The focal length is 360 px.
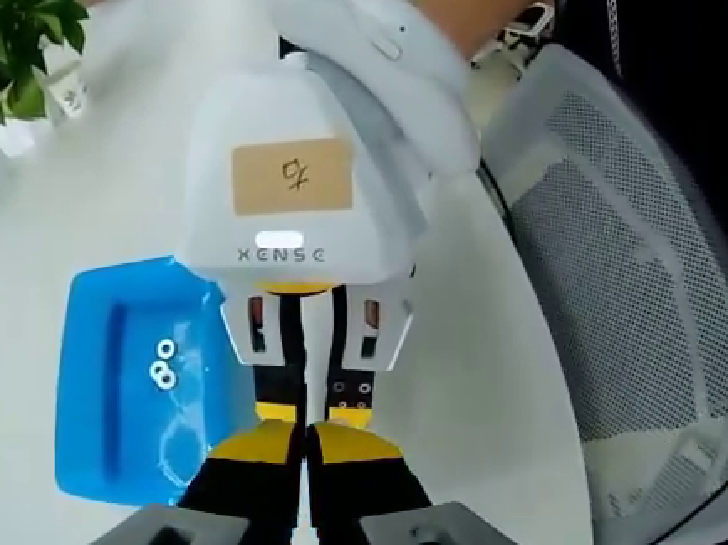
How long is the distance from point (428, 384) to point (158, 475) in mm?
205

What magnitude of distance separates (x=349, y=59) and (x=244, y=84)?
0.027m

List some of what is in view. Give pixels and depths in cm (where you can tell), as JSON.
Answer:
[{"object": "mesh chair", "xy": [631, 329]}, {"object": "washers", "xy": [163, 363], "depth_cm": 22.9}]

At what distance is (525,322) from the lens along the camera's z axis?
0.892ft

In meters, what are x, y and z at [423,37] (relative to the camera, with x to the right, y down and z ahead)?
(0.014, -0.045, 0.057)

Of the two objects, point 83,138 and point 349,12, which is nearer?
point 349,12

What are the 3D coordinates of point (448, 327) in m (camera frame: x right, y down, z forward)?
(0.066, 0.042, 0.267)

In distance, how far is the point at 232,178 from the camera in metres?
0.071

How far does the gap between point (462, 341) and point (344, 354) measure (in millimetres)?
136

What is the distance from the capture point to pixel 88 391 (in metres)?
0.190

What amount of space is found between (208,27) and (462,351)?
0.730 m

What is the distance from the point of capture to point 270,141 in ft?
0.229

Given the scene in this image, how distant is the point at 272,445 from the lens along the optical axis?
0.295ft

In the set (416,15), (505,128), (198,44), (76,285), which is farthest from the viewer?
(198,44)

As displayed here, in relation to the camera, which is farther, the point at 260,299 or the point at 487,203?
the point at 487,203

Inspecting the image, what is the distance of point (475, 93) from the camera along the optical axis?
5.773ft

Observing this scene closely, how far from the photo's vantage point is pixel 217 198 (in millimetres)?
71

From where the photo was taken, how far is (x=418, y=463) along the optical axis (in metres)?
0.216
